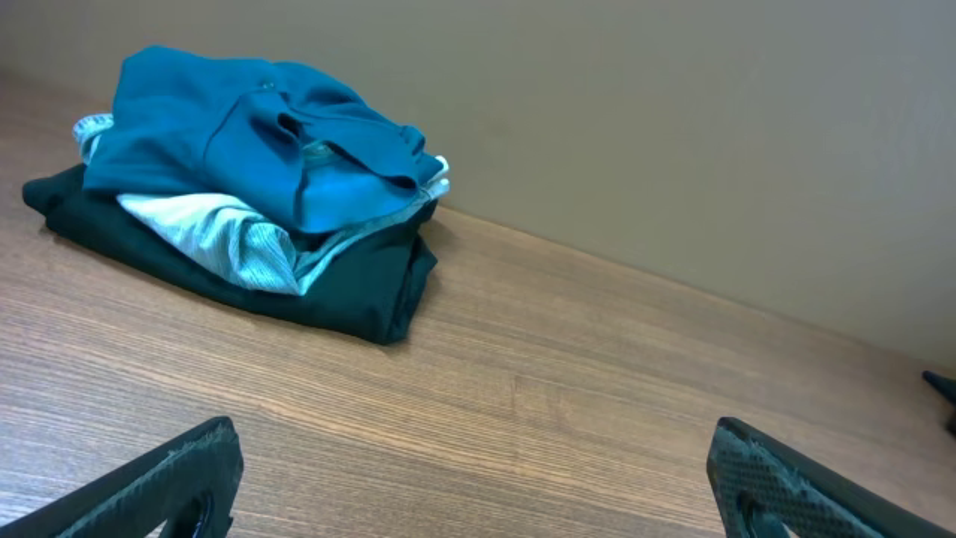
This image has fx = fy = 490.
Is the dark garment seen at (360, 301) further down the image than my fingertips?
no
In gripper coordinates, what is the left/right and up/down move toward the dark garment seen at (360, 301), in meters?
0.086 left, 0.103 down
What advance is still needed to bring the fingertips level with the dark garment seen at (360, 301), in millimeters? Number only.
236
